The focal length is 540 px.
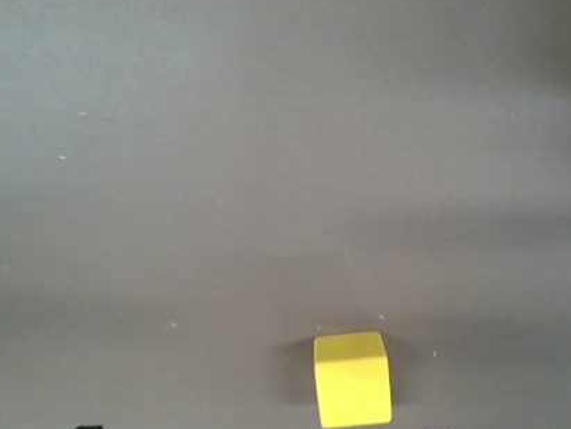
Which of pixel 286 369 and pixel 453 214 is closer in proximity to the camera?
pixel 453 214

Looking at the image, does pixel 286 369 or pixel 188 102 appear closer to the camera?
pixel 188 102

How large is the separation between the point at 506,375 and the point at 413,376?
0.233ft

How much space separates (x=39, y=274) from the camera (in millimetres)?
403

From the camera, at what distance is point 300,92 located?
371 millimetres

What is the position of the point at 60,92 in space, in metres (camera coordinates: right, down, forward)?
(-0.155, -0.084, 0.380)

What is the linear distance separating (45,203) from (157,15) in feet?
0.51

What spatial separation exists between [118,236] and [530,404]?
0.34 m

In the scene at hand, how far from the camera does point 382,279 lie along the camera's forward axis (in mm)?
390

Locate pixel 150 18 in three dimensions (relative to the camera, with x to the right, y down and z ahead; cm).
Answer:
(-8.9, -13.0, 36.8)

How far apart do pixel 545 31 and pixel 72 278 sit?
1.225 ft

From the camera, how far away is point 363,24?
1.186ft

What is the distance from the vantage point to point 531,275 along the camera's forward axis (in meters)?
0.38

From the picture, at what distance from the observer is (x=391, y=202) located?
0.38 m

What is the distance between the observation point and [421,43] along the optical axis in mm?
361

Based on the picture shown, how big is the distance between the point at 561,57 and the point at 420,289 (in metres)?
0.18

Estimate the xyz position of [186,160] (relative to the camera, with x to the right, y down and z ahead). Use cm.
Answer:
(-6.9, -3.8, 38.3)

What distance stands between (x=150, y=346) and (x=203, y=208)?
115 mm

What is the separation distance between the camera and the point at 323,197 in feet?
1.25

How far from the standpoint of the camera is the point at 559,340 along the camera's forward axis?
1.280 ft

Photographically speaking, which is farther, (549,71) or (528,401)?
(528,401)
